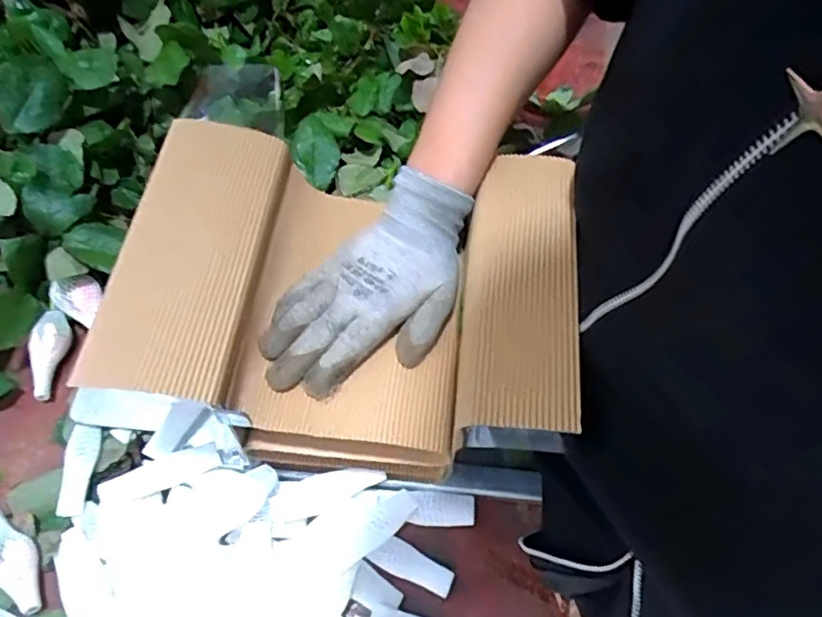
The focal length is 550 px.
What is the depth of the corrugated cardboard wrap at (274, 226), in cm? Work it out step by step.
Opposite edges: (75, 360), (579, 412)
Actual span ≈ 36.0 cm
Span in pixels = √((579 − 75)² + (412 − 360)²) = 507 px
Depth = focal length × actual span / span in pixels = 550 × 36.0 / 507 = 39.1 cm
